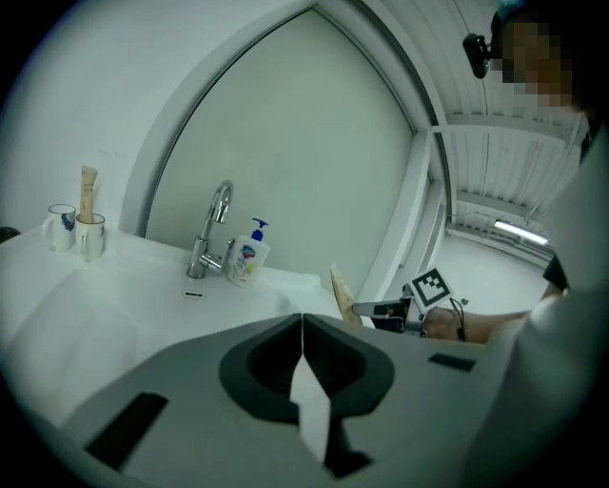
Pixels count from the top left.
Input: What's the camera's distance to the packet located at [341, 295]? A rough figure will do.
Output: Approximately 12 inches.
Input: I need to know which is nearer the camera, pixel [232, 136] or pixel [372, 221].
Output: Pixel [232, 136].
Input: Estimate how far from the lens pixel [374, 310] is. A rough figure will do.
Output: Approximately 10 inches.
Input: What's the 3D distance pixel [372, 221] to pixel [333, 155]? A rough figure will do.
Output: Approximately 24 inches.
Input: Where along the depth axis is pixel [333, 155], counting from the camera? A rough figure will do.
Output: Approximately 28 inches.
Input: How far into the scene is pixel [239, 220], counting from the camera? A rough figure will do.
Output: Approximately 22 inches.
